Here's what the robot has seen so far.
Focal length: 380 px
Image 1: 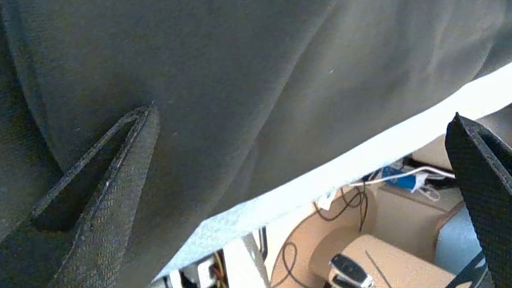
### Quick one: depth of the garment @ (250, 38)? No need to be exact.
137 millimeters.

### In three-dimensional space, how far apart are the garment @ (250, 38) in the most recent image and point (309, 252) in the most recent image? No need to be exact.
1172 millimeters.

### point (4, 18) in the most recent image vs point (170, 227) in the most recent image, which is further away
Point (170, 227) in the most recent image.

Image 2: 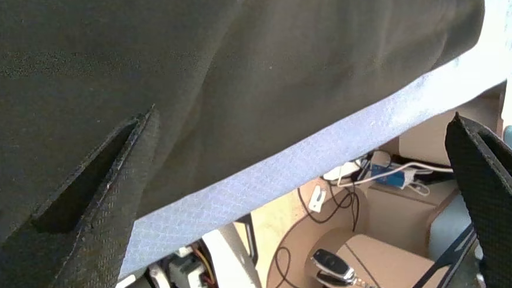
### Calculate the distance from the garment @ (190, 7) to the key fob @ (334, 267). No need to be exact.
434 millimeters.

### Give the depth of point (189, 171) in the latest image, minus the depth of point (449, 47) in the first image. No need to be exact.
-98 millimeters.

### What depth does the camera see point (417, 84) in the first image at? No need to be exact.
266 millimeters.

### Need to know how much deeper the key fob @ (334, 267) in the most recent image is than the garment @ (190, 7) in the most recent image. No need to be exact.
358 millimeters.

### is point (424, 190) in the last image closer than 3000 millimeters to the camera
Yes.

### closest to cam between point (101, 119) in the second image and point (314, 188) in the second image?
Point (101, 119) in the second image.

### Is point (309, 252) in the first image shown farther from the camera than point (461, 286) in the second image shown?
Yes.

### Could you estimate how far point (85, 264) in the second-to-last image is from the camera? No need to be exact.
81 millimeters.

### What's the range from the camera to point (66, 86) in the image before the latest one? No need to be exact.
112 millimeters.

